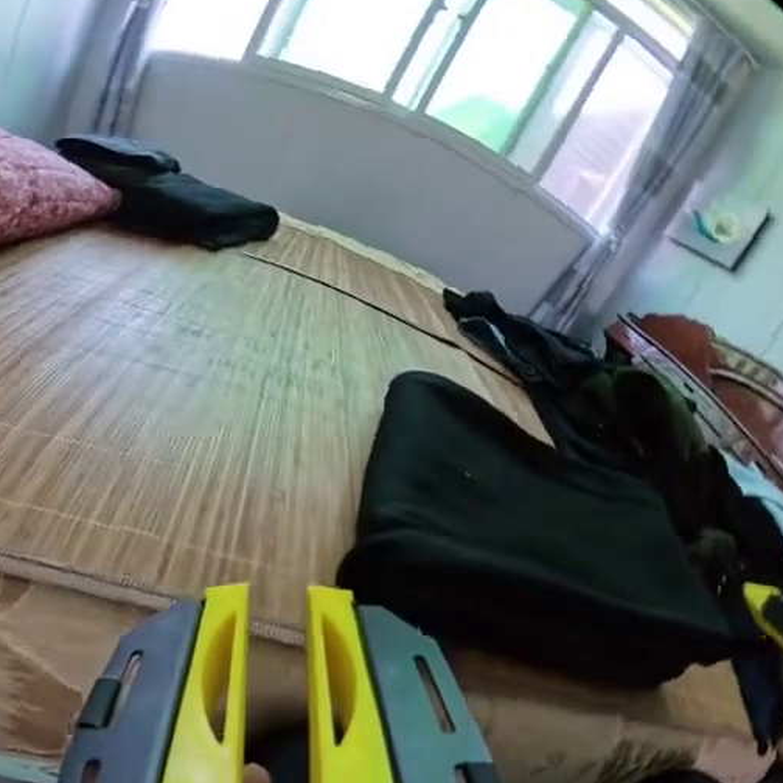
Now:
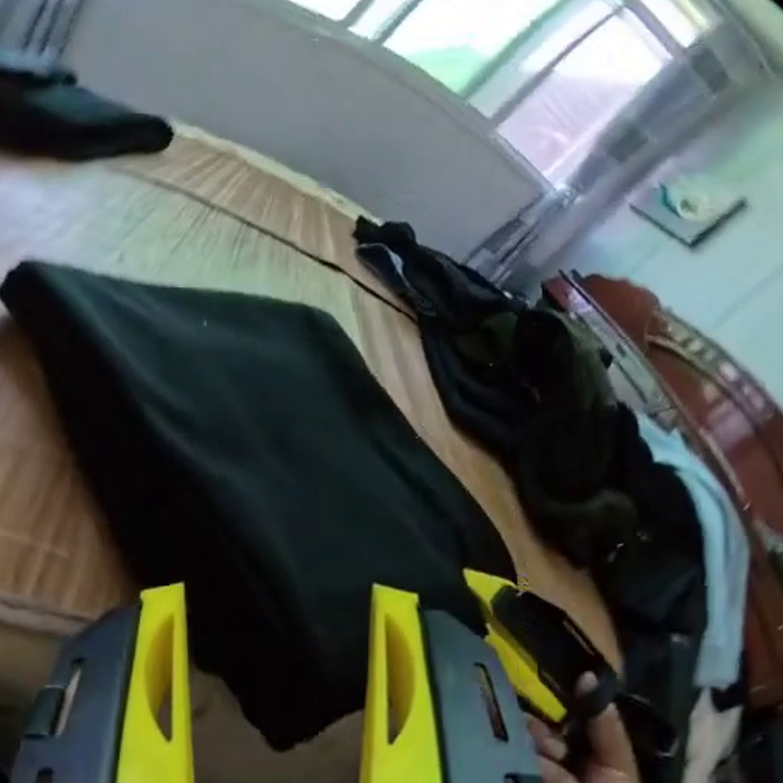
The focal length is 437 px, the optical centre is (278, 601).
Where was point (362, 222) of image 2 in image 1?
[448, 295]
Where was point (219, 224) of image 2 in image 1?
[357, 310]
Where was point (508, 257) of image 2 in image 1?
[568, 307]
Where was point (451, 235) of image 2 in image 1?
[514, 294]
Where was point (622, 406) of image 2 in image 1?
[711, 449]
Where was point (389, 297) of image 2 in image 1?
[497, 367]
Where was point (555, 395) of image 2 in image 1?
[657, 447]
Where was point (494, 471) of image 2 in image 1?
hidden
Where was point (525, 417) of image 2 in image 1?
[634, 469]
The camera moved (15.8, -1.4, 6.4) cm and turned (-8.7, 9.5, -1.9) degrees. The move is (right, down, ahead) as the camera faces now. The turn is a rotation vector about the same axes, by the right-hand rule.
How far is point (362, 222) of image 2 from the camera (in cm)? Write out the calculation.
Match in image 1: (448, 295)
Lens distortion: too large to triangulate
Depth by eye ~ 103.1 cm
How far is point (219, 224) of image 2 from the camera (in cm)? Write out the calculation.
Match in image 1: (357, 310)
Lens distortion: too large to triangulate
Depth by eye ~ 58.9 cm
